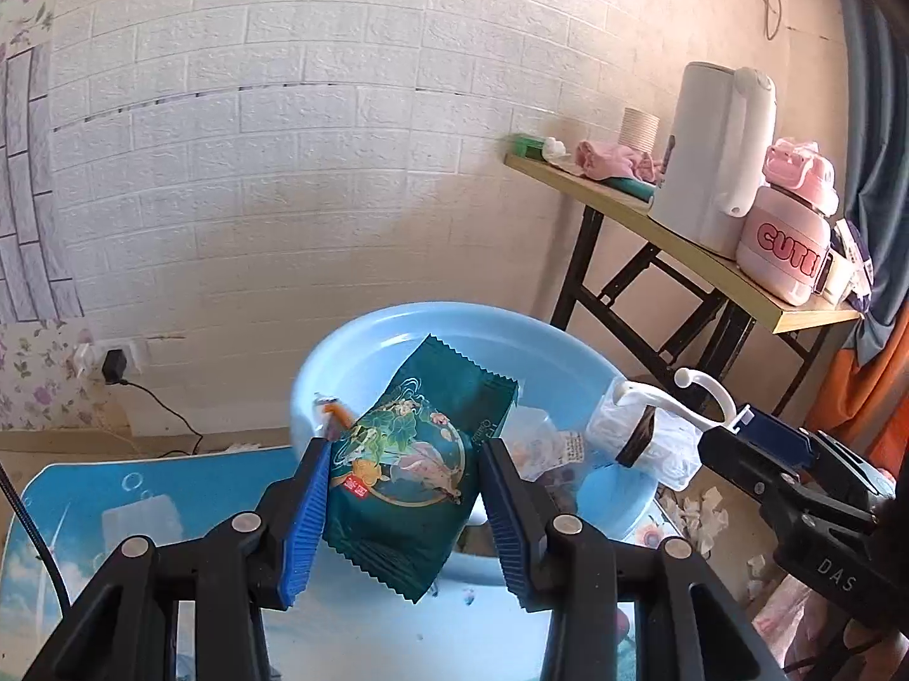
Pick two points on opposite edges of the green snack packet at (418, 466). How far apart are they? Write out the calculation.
True size ≈ 4.4 cm
Opposite edges: (351, 429), (476, 498)
Size in the image = sqrt((476 - 351)^2 + (498 - 429)^2) = 143 px
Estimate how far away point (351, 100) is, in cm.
55.5
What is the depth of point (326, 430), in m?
0.187
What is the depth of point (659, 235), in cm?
36.7
